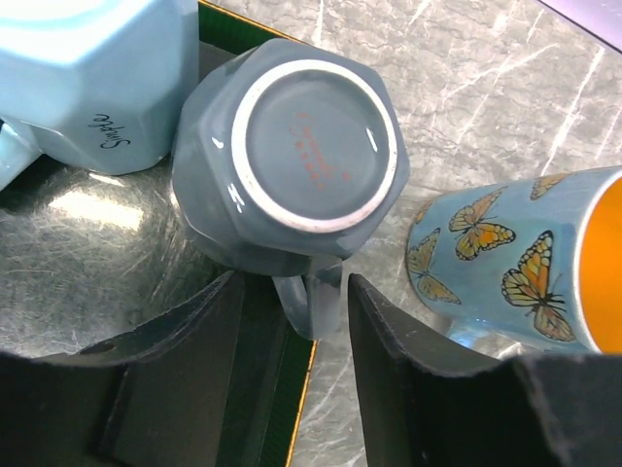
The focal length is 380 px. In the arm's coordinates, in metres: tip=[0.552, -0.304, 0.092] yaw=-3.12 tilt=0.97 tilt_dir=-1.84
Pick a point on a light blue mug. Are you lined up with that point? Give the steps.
Light blue mug: at (510, 258)
Spot straight below the gripper: (254, 271)
Offset right in the image ≈ 0.091 m
Offset up in the image ≈ 0.009 m
Image right, in the arm's axes = (cos(yaw), sin(yaw)) = (cos(-3.12), sin(-3.12)) = (-1.000, -0.022)
Image up, in the arm's axes = (-sin(yaw), cos(yaw)) = (0.022, -1.000)
Move = offset right × image right + offset up × image up = 0.091 × (-1.000, -0.022) + 0.009 × (0.022, -1.000) = (-0.091, -0.011) m
Goal = tip + move = (0.552, -0.304) + (-0.091, -0.011) = (0.461, -0.315) m
Length of the move = √((-0.091)² + (-0.011)²) = 0.092 m
Lined up (within 0.02 m)? 0.092 ≥ 0.02, so no
